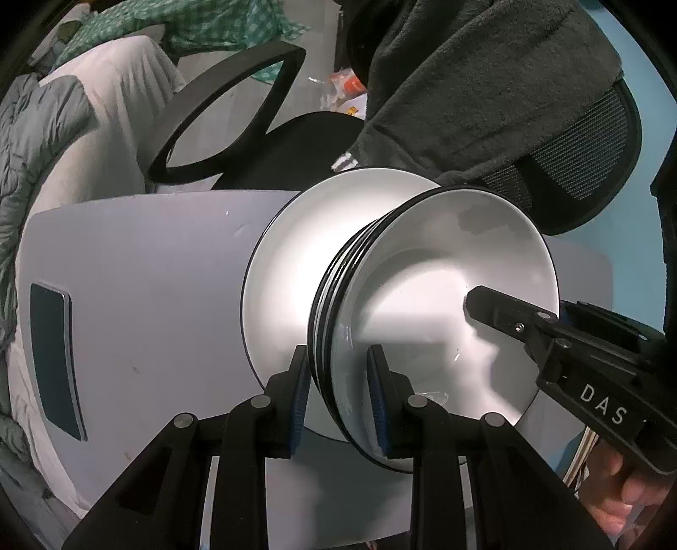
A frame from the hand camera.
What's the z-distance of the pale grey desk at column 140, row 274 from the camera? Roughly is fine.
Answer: around 145 millimetres
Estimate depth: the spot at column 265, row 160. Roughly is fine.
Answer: around 369 millimetres
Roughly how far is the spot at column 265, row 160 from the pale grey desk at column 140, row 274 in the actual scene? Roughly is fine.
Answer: around 297 millimetres
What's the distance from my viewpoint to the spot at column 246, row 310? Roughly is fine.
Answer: around 119 millimetres
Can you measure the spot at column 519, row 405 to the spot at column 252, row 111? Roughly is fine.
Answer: around 1078 millimetres
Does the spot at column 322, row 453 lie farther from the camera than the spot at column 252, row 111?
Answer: no
